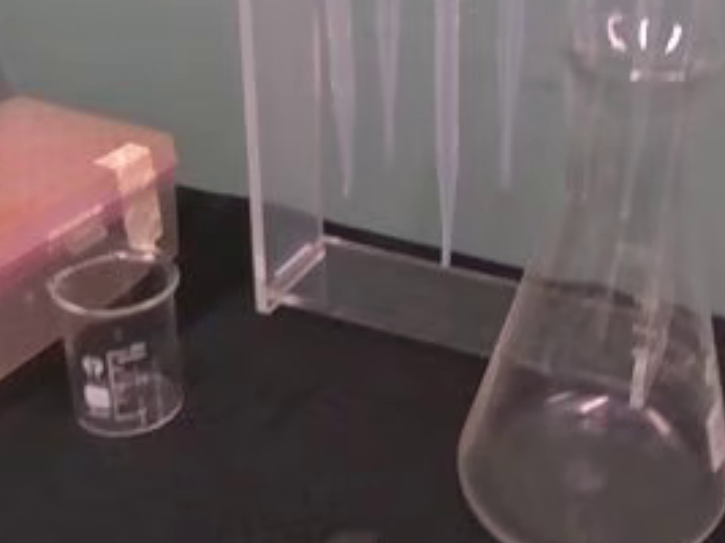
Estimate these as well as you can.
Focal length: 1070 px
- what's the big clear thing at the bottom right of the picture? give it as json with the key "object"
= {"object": "conical flask"}
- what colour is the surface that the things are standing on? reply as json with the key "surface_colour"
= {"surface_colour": "black"}
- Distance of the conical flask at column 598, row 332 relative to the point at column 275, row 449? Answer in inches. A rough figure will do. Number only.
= 5
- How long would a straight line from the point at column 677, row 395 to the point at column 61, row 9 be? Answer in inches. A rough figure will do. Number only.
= 27
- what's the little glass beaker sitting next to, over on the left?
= the beaker is next to a pinkish-orange box with a piece of tape on it.
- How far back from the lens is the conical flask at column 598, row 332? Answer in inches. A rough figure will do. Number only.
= 12
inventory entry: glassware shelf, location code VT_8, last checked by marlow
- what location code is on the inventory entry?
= the location code is VT_8.
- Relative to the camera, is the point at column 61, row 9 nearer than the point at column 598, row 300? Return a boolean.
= False
